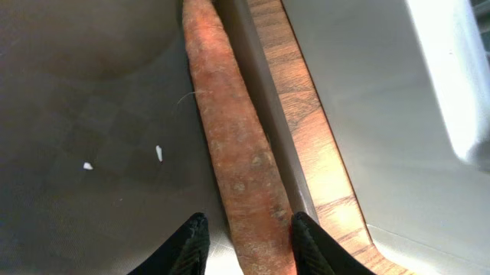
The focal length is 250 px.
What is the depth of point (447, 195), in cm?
8.6
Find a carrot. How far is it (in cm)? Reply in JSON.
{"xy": [254, 198], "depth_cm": 8.9}
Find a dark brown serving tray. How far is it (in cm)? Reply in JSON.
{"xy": [97, 102], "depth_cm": 10.0}
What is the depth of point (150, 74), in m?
0.10
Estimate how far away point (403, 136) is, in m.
0.09
